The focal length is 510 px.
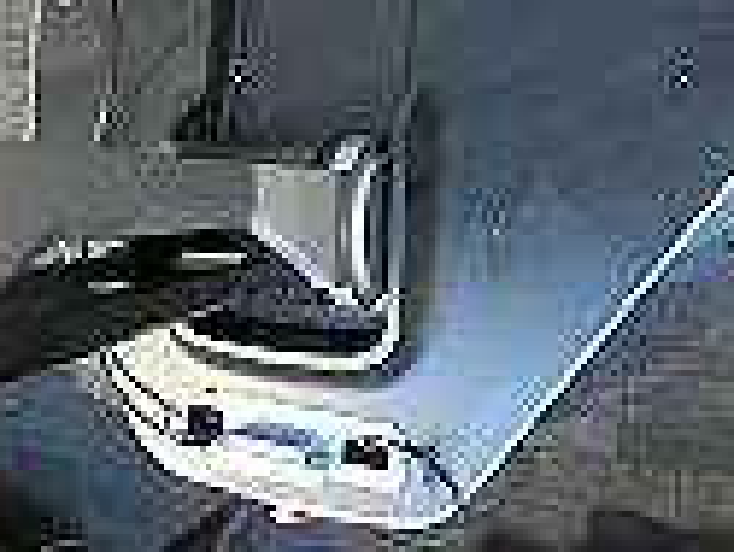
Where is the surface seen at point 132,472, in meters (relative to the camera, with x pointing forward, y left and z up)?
(0.880, 0.418, -0.350)

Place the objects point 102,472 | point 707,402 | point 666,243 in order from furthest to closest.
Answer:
point 102,472 > point 707,402 > point 666,243

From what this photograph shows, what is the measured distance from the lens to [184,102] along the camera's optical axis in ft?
1.555

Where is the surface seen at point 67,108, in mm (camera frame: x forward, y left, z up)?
(520, 316, 177)

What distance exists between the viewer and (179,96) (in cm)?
47.6

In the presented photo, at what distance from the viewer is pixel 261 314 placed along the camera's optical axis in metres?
0.492

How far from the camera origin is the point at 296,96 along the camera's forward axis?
46.6cm

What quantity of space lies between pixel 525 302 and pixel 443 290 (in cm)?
6.1

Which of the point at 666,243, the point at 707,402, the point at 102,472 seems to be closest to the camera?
the point at 666,243

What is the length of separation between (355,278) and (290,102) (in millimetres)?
210

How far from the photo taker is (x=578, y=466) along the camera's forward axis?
69.2 centimetres

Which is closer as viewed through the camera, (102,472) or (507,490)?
(507,490)

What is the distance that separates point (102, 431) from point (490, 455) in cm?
76.5

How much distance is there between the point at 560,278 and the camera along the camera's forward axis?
1.248 ft

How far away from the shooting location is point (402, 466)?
16.44 inches

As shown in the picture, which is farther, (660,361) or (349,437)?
(660,361)

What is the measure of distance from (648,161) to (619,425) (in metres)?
0.425

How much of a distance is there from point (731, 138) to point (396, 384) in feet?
0.935

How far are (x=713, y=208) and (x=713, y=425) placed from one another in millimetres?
401

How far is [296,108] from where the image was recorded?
1.527 feet

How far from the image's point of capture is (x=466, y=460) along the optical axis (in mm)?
403

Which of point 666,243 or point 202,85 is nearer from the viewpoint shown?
point 666,243

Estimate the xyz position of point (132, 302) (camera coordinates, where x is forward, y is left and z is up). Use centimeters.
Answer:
(19.6, 9.3, -1.0)
